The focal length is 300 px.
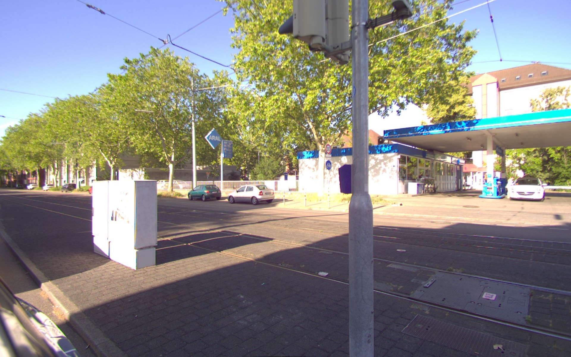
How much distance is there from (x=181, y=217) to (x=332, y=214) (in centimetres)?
676

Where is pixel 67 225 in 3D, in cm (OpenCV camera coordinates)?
(-708, 156, 985)

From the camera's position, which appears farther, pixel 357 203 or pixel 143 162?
pixel 143 162

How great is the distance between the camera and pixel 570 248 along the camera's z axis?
593cm

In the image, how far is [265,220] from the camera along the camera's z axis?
10918 mm

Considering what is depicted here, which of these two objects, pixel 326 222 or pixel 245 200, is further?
pixel 245 200

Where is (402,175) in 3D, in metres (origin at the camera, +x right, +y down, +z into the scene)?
(9.61, -0.19, 23.45)

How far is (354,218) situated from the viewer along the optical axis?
12.1m

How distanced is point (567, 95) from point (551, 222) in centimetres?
4513

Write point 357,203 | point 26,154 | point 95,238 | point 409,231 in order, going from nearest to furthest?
point 95,238 → point 409,231 → point 357,203 → point 26,154

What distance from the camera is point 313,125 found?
69.5 feet

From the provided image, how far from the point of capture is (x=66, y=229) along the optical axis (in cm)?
905

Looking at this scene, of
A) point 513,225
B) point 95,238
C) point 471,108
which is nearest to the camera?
point 95,238

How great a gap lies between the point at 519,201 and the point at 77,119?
158ft

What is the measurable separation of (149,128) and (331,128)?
2351 cm

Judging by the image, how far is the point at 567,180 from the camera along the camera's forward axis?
36.3m

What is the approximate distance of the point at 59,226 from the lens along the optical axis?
9785 millimetres

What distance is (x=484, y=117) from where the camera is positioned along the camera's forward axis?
162 feet

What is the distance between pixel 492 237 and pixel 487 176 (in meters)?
48.7

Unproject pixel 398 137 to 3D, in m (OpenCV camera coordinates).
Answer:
(8.95, -2.93, 22.66)

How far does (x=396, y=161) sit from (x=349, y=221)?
1424 cm

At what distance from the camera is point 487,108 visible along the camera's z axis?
49335 millimetres

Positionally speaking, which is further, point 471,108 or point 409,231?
point 471,108
